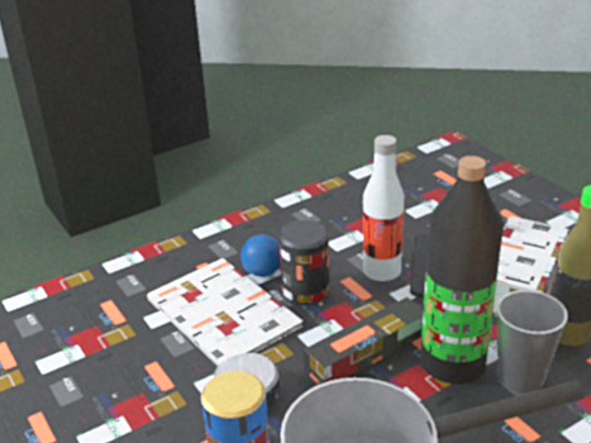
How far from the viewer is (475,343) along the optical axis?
1.040 meters

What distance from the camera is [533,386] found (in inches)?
41.40

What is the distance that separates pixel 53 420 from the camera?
1.044 metres

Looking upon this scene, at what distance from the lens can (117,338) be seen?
1.176 m

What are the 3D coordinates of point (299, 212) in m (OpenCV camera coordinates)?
(0.007, -0.017, 1.443)

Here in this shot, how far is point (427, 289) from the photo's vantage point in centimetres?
103.4

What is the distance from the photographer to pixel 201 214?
2680 millimetres

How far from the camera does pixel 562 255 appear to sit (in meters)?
1.075

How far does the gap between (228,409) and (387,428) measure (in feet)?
0.680

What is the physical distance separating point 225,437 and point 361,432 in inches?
7.15

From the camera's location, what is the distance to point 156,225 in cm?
263.3

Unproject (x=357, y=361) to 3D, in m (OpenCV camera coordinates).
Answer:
(0.083, 0.188, 1.090)

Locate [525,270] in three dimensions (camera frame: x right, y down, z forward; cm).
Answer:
(33.0, 7.0, 116.9)

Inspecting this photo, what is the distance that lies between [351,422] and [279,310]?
0.834 feet

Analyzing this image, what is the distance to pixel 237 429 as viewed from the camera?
90.9 centimetres
